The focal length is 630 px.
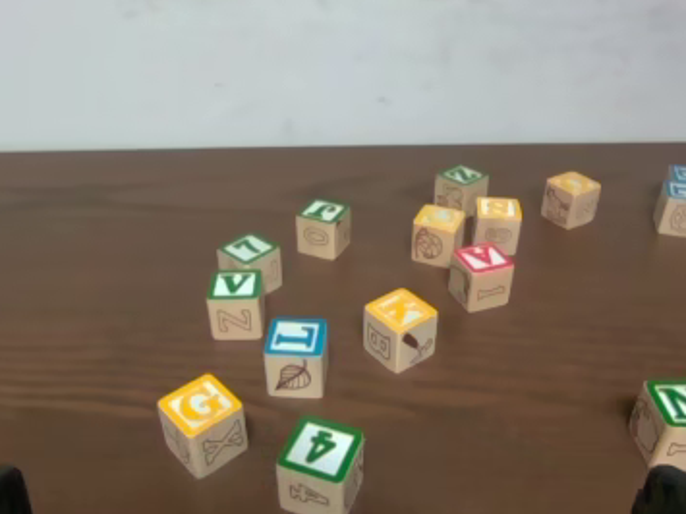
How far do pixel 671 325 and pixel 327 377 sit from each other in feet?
0.694

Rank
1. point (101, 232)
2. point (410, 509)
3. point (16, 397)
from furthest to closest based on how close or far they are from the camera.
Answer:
1. point (101, 232)
2. point (16, 397)
3. point (410, 509)

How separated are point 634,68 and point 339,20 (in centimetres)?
27.3

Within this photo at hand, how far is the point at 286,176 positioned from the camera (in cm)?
56.3

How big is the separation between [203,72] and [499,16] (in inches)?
10.59

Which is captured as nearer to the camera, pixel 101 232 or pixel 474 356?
pixel 474 356

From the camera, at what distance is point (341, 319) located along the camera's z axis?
0.389 m

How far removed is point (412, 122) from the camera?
608 mm

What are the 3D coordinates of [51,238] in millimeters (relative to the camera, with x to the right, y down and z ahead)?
(-224, -14, 475)

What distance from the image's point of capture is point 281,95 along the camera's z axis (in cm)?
59.4

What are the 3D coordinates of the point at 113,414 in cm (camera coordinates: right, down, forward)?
(-12.1, 8.3, 32.3)

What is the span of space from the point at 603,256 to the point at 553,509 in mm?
224

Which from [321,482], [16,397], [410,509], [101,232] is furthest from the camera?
[101,232]

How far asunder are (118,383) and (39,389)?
44 millimetres

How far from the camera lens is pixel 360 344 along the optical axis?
369mm

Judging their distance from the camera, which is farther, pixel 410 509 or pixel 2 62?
pixel 2 62

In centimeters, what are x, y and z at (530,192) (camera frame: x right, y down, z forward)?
(15.6, -5.4, 53.2)

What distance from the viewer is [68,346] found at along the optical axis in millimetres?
368

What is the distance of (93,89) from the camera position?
589 mm

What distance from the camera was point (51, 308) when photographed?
400 mm

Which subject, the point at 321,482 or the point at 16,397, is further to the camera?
the point at 16,397

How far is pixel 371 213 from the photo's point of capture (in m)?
0.502

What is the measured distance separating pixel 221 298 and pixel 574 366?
0.202m
